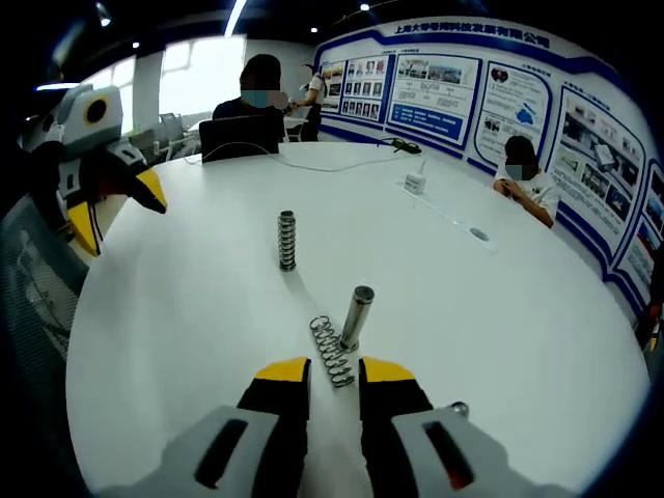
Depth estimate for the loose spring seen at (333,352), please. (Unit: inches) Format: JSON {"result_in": 5.6}
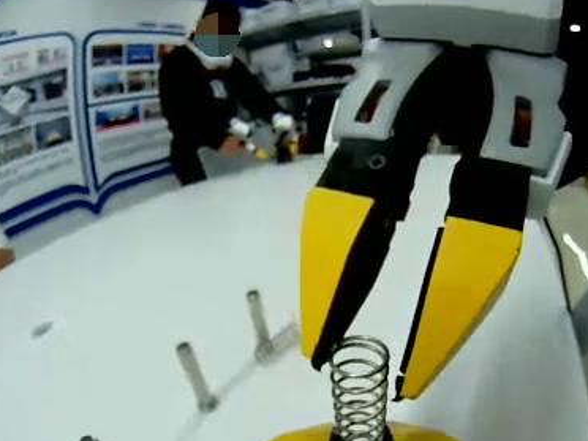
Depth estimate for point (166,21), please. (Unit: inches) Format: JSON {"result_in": 88.0}
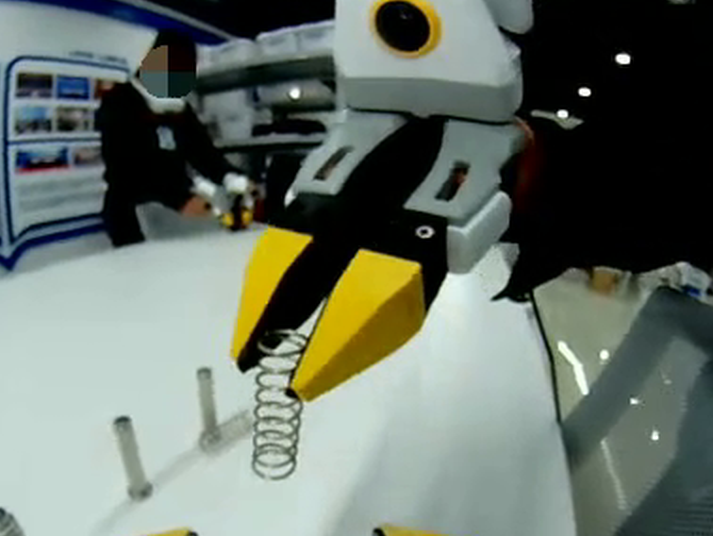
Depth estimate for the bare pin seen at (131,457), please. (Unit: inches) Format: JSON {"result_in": 7.3}
